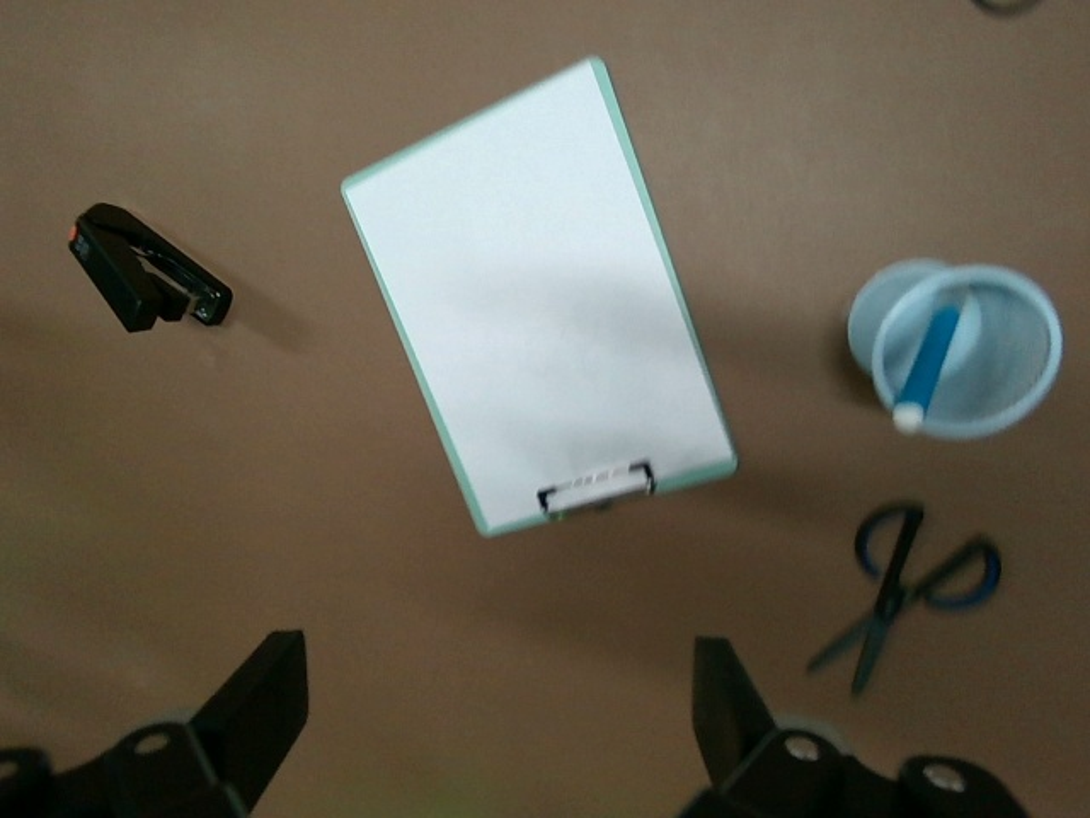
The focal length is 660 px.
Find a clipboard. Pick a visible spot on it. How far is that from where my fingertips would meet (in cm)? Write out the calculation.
Where the fingertips would meet: at (505, 652), depth ≈ 16.4 cm
Clipboard: at (513, 239), depth ≈ 49.0 cm
Forward = object depth − fingertip depth = 49.0 − 16.4 = 32.6 cm
Right of the fingertips ≈ -1.6 cm
Down from the fingertips ≈ -18.8 cm
Distance = √(forward² + right² + down²) = √(32.6² + (-1.6)² + (-18.8)²) = 37.7 cm
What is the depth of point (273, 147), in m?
0.523
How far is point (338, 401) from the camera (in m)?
0.566
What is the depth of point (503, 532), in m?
0.555
